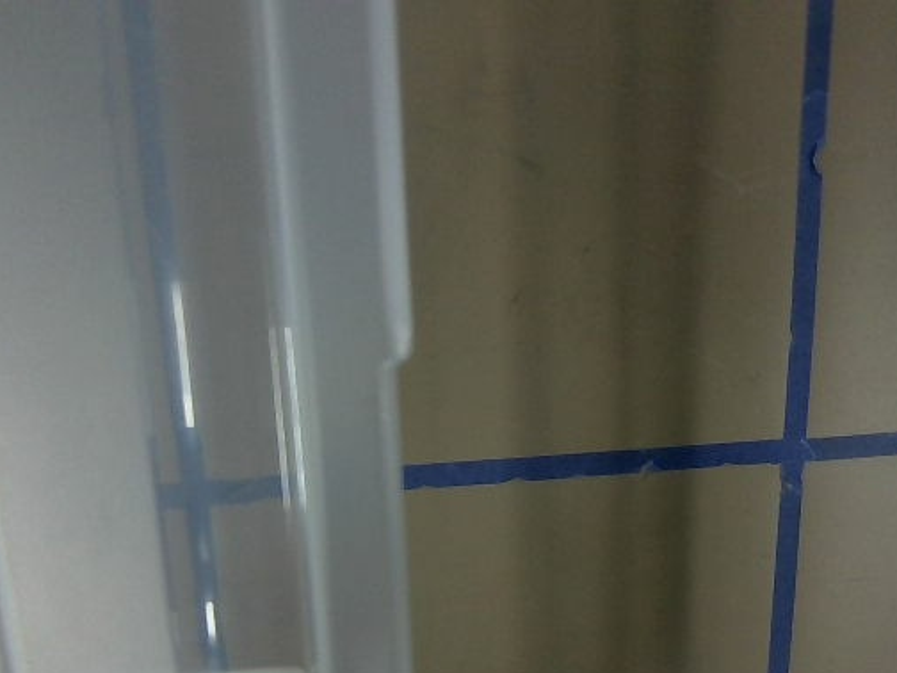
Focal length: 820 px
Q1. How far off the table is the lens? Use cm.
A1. roughly 30.6 cm

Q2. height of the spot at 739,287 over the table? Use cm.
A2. roughly 0.0 cm

